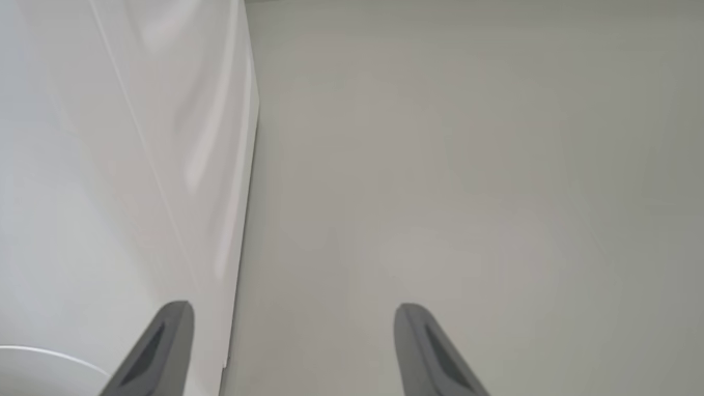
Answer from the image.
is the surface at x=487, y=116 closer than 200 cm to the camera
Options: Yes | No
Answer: Yes
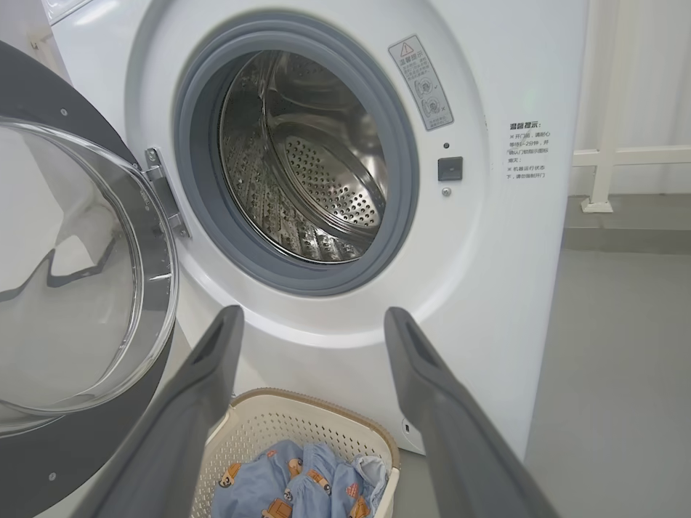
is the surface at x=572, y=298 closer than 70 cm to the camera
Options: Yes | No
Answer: No
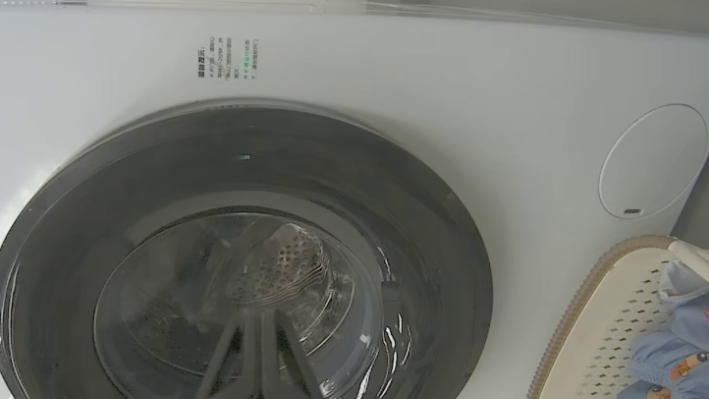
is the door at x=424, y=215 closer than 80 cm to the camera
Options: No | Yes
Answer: Yes
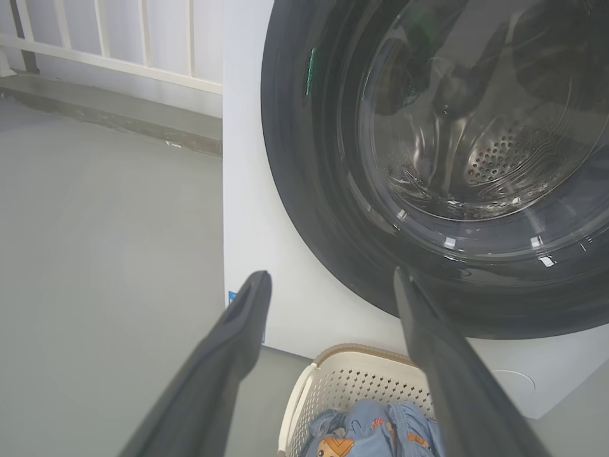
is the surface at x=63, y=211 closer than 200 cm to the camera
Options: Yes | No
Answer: Yes
